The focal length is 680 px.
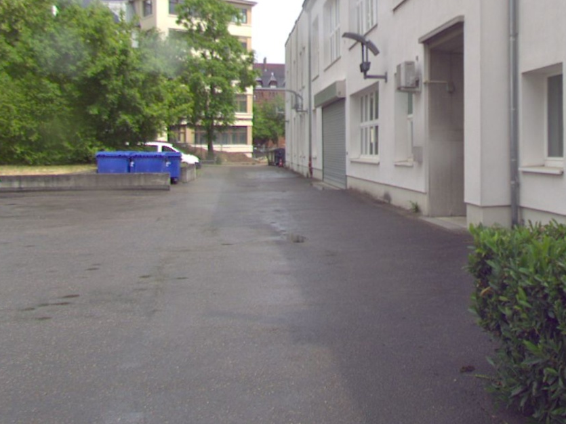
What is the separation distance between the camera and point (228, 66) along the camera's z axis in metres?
60.4

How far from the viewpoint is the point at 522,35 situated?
9699 mm

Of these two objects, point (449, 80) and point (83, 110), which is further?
point (83, 110)

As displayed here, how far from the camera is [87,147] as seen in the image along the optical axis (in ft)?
100

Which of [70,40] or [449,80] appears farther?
[70,40]

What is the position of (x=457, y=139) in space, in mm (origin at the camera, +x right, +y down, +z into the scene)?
(3476, -1372, 13124)

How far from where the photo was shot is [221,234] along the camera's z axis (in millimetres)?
12491

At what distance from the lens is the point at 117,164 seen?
87.7 ft

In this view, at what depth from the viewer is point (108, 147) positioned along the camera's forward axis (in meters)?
32.2

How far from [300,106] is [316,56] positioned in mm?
4589

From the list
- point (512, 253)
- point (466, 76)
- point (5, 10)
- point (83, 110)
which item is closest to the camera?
point (512, 253)

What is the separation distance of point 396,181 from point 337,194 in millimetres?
5678

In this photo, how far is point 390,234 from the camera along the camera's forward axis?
11293mm

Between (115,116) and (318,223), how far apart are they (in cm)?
2029

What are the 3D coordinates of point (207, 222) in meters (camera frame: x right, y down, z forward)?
(-1.50, 0.19, 14.38)

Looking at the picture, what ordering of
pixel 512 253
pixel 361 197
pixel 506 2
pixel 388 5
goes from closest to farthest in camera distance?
pixel 512 253 < pixel 506 2 < pixel 388 5 < pixel 361 197

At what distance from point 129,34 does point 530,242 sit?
28.6 m

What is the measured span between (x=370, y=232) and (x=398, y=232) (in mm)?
511

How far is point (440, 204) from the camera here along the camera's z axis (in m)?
13.2

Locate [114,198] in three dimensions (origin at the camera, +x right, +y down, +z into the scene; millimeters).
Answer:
(-5051, -436, 21712)

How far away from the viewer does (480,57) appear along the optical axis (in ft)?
32.8

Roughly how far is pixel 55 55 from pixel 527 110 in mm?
24404

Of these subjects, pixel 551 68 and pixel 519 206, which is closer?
pixel 551 68
